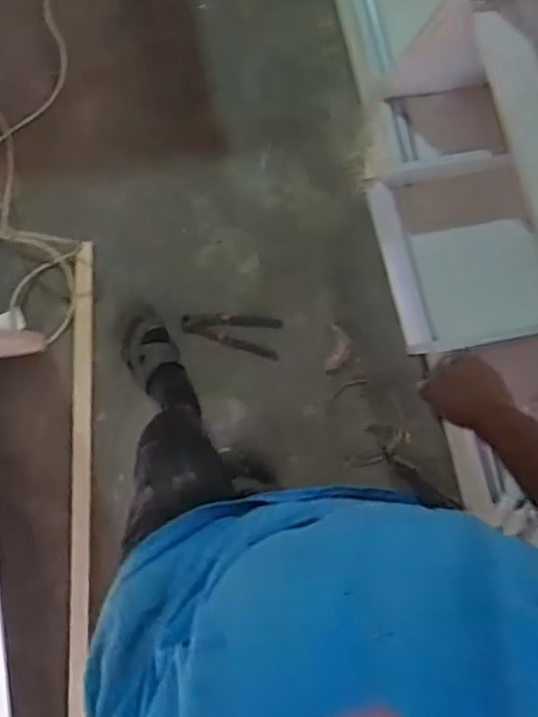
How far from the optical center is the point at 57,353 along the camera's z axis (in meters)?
1.367

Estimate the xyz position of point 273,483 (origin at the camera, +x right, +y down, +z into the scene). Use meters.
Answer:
(-0.006, 0.254, 1.494)

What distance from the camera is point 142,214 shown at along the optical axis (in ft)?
4.618

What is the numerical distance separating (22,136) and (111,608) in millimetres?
1115

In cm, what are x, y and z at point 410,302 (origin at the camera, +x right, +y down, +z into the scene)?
(26.9, -12.4, 132.4)

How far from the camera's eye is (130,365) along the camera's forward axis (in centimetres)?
135.7

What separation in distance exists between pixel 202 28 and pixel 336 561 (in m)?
1.452

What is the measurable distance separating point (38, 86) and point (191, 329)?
77.0cm

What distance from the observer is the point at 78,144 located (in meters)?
1.364

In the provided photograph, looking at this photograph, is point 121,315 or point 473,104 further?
point 121,315

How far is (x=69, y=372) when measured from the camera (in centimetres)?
138.1

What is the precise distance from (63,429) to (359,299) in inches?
28.88

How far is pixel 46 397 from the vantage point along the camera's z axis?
1360mm

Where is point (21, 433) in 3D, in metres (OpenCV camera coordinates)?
(-0.529, 0.153, 1.333)

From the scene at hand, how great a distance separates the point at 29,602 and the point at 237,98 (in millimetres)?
1227

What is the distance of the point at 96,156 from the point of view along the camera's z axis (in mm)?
1376

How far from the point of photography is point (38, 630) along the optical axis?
1339 millimetres

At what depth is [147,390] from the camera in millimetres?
1380

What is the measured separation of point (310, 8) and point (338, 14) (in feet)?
0.241
